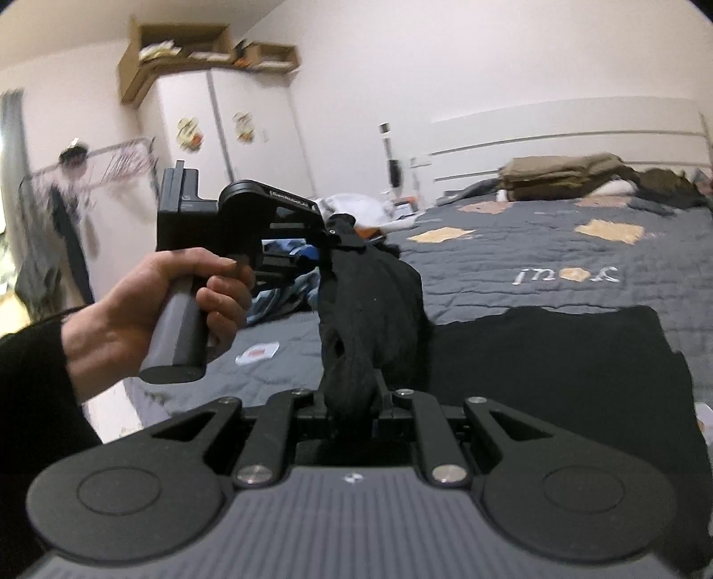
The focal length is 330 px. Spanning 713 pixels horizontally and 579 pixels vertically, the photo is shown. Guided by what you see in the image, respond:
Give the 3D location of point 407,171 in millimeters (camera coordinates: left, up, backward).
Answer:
(-376, 871, -2145)

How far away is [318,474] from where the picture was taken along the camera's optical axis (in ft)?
0.184

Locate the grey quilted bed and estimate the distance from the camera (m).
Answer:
(557,250), 0.636 m

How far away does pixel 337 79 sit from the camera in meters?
2.140

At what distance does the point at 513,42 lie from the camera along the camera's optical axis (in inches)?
51.30

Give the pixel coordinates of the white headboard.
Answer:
(557, 138)

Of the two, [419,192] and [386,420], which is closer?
[386,420]

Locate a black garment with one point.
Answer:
(557,356)

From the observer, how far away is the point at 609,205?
949mm

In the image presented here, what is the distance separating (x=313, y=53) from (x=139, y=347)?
9.208 ft

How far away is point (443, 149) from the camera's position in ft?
6.134

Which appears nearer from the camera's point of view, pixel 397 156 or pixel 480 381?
pixel 480 381

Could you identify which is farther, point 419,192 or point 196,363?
point 419,192

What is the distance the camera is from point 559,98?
1.301 m

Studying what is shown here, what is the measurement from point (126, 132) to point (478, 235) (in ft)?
8.366

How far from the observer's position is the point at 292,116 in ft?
8.186

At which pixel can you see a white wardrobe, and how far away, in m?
(223, 134), 2.020 m

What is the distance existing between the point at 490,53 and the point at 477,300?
1.812 m

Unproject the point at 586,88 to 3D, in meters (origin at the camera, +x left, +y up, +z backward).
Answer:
(-1.258, 1.130, -1.170)

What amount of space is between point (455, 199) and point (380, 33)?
136.2 cm

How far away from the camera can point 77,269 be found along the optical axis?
149.2 centimetres
